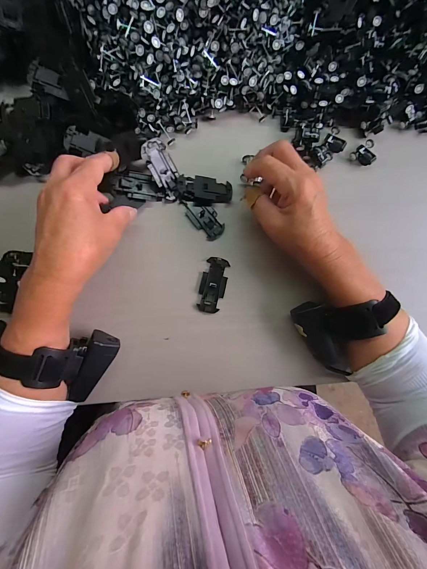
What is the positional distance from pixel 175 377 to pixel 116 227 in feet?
0.58

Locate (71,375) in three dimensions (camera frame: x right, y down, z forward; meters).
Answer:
(-0.140, 0.090, 0.282)

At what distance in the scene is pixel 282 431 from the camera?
8.79 inches

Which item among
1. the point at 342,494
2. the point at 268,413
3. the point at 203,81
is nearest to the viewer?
the point at 342,494

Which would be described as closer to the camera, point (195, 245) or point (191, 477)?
point (191, 477)

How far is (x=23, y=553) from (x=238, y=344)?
236 mm

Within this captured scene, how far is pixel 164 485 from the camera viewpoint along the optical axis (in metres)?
0.19

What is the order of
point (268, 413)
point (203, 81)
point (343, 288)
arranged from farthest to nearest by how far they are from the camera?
point (203, 81) > point (343, 288) > point (268, 413)

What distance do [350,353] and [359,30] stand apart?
377mm

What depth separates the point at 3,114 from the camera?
31.4 cm

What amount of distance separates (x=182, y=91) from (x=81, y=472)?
366mm

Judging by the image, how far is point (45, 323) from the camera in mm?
238

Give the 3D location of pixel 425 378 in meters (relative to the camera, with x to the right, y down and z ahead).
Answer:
(0.210, 0.093, 0.284)

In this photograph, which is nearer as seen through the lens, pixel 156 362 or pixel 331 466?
pixel 331 466

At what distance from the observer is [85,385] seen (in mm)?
292

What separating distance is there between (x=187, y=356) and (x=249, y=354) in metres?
0.07

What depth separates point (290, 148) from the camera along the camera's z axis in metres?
0.28

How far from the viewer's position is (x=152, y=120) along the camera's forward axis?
1.072 feet

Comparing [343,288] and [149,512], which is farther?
[343,288]

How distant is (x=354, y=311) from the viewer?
0.30 m

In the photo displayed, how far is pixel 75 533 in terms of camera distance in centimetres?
16.5

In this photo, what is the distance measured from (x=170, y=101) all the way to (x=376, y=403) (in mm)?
414

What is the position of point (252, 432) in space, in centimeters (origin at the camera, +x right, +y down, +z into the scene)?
(3.0, 11.6, 22.3)
